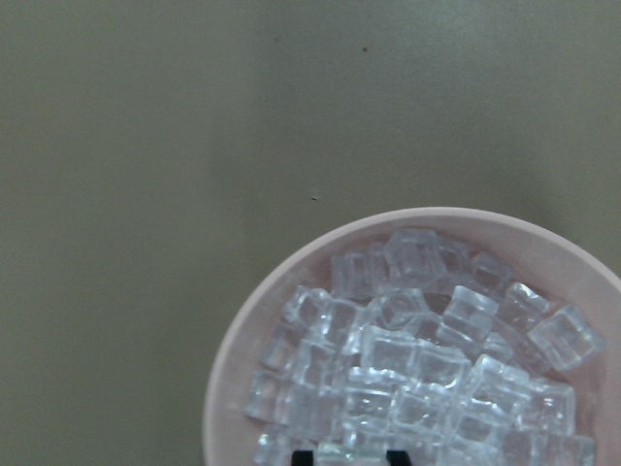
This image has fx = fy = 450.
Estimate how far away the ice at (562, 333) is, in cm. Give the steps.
True size: about 2.8 cm
Edge pixels: (548, 317), (585, 360)
Size in the image = sqrt((585 - 548)^2 + (360 - 317)^2) = 57 px
Depth = focal length * true size / size in the image = 450 * 2.8 / 57 = 22.1 cm
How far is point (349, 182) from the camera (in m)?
0.282
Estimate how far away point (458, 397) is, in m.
0.221
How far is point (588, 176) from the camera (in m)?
0.273
